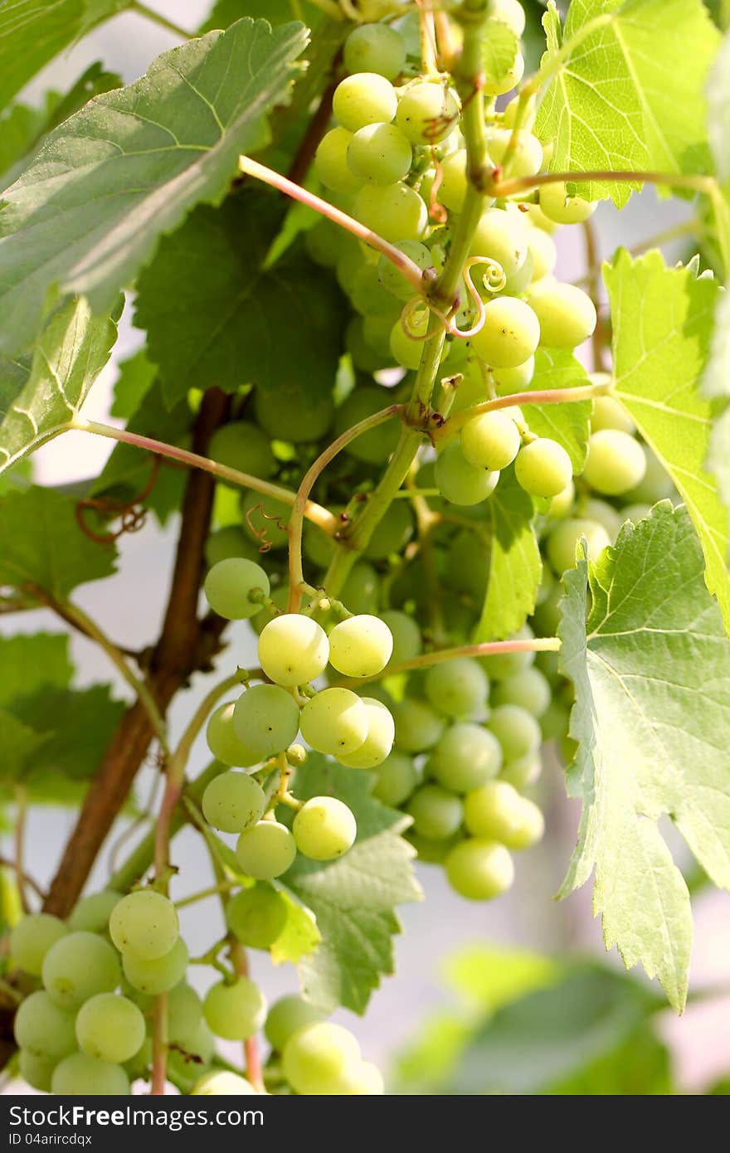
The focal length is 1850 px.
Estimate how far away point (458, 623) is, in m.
0.485
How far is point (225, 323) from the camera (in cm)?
45.7
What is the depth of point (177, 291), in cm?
45.3
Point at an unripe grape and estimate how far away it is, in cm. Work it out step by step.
Location: (480, 868)
Edges: (446, 859), (513, 878)
Size in pixels = √((513 - 446)² + (878 - 859)²) = 70 px
Physical size ≈ 1.8 cm
Depth = focal length · physical size / size in pixels = 1850 · 1.8 / 70 = 47.6 cm
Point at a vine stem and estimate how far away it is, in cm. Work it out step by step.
Location: (209, 466)
Edges: (77, 417), (336, 519)
Size in pixels = √((336 - 77)² + (519 - 417)²) = 278 px
Physical size ≈ 5.6 cm
Depth = focal length · physical size / size in pixels = 1850 · 5.6 / 278 = 37.3 cm
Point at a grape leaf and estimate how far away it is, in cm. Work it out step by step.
Location: (673, 385)
Edges: (641, 257), (727, 624)
Size in pixels = √((727 - 641)² + (624 - 257)²) = 377 px
Physical size ≈ 7.3 cm
Depth = focal length · physical size / size in pixels = 1850 · 7.3 / 377 = 35.8 cm
